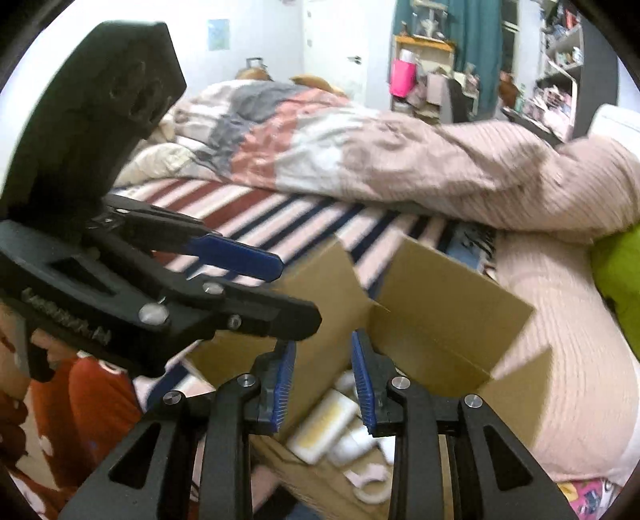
Question: how far away is the surface at column 286, row 258 from the camera in this shot
Round it.
Answer: 41 centimetres.

Question: distance from camera to the surface at column 339, row 338? Round it.
Answer: 21 centimetres.

Question: distance camera the white-and-yellow block
Round it.
Answer: 21 centimetres.

